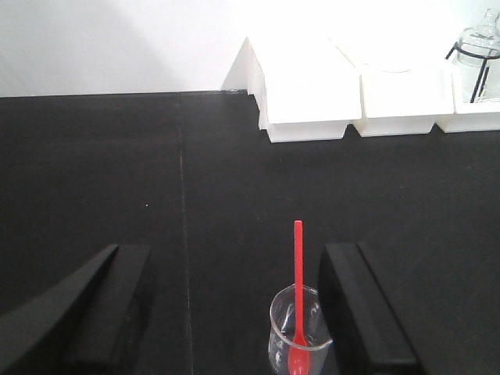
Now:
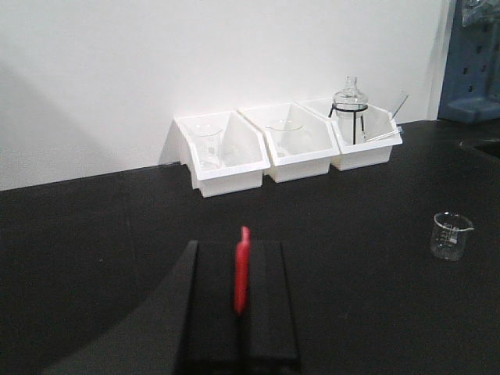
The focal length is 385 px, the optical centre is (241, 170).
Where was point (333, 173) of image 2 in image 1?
[435, 135]
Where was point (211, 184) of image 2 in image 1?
[283, 129]
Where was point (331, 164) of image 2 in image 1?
[436, 123]
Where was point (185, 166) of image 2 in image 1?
[252, 96]
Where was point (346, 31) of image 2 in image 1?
out of view
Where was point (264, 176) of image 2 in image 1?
[347, 125]
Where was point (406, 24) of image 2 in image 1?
out of view
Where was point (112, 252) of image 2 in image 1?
[159, 197]
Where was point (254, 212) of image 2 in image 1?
[331, 174]
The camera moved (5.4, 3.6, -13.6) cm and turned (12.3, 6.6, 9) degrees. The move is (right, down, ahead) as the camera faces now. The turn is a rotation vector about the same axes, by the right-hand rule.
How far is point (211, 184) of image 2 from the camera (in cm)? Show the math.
In image 1: (283, 129)
Lens distortion: small
Corrected for the turn = (283, 129) rotated by (-12.3, -6.6, -9) degrees = (238, 209)
Shift in x = 238 - 211 = 27 px
Pixels from centre = 238 - 241 = -3 px
Depth = (focal length * move right - pixels from centre * move ahead) / shift = (385 * 5.4 - (-3) * (-13.6)) / 27 = (2079 - 40.8) / 27 = 2038.2 / 27 = 75.5 cm
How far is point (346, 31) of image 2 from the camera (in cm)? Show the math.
In image 1: out of view, so can't triangulate
Estimated depth ≈ 96.7 cm
